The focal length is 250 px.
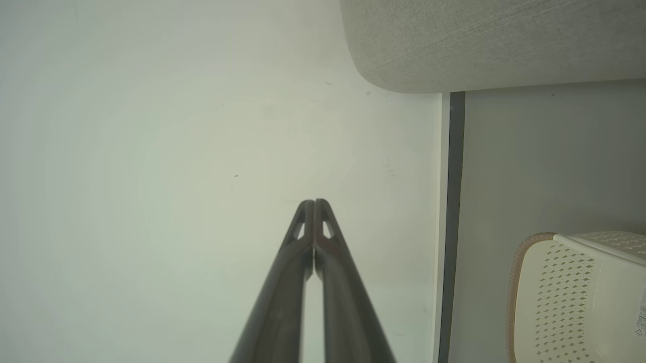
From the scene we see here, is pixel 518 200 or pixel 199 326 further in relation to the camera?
pixel 199 326

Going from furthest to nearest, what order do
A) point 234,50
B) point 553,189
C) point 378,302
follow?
point 378,302
point 234,50
point 553,189

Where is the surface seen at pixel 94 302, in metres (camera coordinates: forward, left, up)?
(0.637, 0.619, -0.276)

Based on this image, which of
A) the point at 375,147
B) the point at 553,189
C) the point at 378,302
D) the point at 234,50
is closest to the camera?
the point at 553,189

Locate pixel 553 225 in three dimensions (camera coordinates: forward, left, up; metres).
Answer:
(0.436, -0.427, -0.045)

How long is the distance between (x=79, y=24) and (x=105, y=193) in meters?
0.356

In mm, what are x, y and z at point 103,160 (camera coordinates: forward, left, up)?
(543, 499, 93)

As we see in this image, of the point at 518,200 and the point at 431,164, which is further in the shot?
the point at 431,164

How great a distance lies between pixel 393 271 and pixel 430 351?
38.2 centimetres

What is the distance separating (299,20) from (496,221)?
24.87 inches

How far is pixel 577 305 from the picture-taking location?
40.3cm

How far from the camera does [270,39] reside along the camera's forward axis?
1.709 feet

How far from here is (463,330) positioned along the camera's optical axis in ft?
2.370

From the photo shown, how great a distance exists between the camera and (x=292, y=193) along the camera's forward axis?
0.626m

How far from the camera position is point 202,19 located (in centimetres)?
48.9

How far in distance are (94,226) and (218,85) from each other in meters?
0.460

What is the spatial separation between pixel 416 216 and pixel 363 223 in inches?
6.25

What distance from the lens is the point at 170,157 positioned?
560 millimetres

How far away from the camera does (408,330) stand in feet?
2.679

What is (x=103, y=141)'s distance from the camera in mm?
532

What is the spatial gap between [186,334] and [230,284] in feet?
0.699

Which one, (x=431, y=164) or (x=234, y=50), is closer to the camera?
(x=234, y=50)

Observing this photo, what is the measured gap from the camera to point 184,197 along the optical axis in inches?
23.25
